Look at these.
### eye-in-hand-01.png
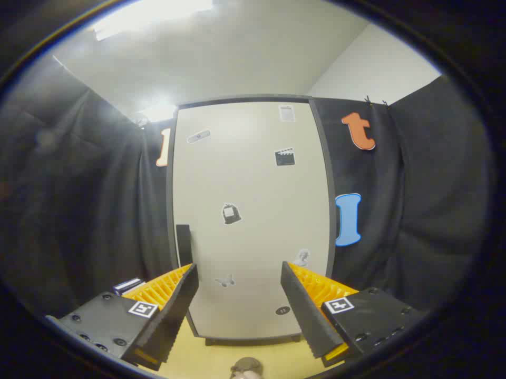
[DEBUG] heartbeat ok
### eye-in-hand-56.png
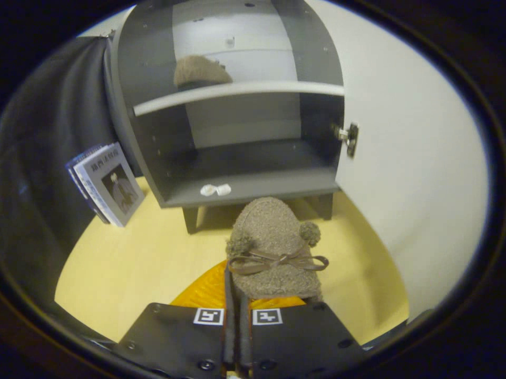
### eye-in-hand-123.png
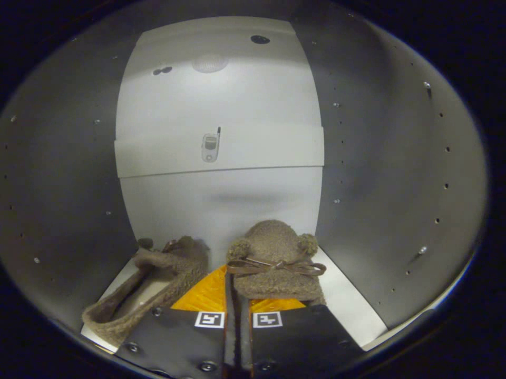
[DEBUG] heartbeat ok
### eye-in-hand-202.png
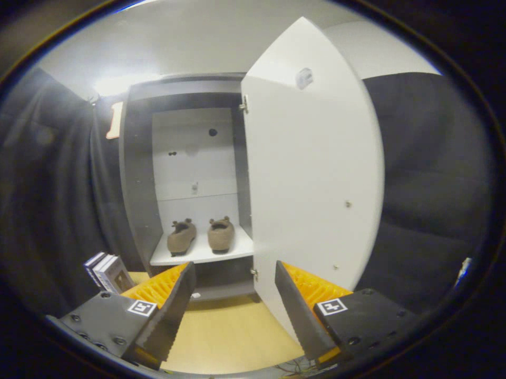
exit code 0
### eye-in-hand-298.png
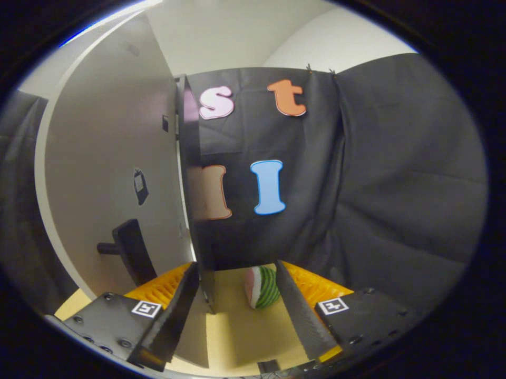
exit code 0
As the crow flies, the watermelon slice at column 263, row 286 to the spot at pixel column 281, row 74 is 124 centimeters.
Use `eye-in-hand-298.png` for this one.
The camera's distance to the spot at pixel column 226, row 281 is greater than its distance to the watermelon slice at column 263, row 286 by 13 centimeters.
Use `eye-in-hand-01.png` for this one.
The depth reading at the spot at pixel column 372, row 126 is 81 centimeters.
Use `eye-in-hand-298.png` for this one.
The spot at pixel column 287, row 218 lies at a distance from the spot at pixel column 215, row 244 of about 45 centimeters.
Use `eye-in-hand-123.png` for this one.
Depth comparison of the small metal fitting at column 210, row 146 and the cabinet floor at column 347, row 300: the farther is the small metal fitting.
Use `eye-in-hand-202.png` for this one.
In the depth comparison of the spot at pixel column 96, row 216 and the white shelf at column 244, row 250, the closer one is the white shelf at column 244, row 250.
